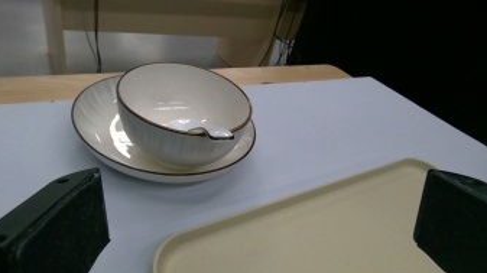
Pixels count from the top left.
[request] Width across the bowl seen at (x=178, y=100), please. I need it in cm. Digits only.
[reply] 10.7
